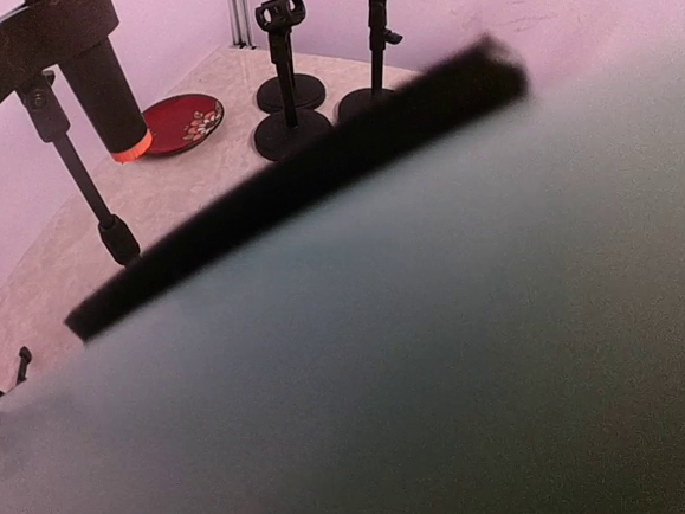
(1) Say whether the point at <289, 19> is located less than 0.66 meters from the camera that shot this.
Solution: yes
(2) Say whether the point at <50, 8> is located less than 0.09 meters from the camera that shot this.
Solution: no
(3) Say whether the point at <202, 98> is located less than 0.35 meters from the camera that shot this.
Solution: no
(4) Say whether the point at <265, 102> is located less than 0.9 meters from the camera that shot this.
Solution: yes
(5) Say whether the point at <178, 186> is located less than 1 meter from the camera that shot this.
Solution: yes
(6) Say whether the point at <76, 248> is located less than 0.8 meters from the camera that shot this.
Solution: yes
